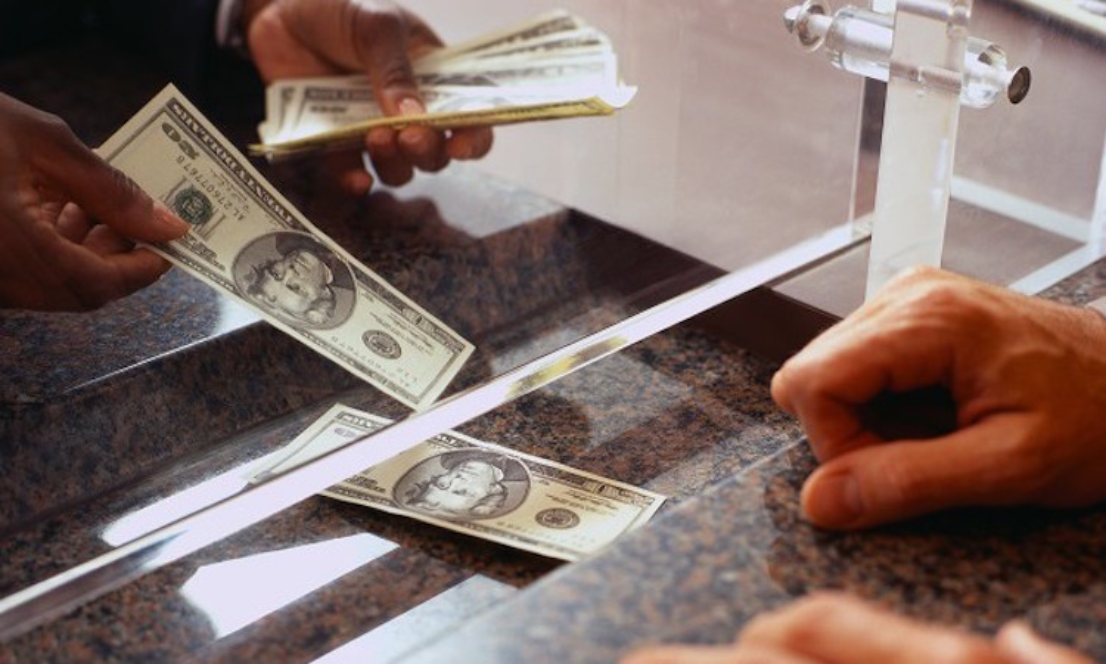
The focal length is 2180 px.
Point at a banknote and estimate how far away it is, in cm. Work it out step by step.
Pixel: (478, 490)
Opposite edges: (280, 452), (643, 523)
Size in the image = √((643 - 280)² + (523 - 452)²) = 370 px
True size ≈ 14.3 cm
Depth = focal length × true size / size in the image = 2180 × 14.3 / 370 = 84.3 cm
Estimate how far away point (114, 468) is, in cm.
87.6
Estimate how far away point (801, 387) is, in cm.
74.0
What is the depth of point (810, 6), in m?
0.926
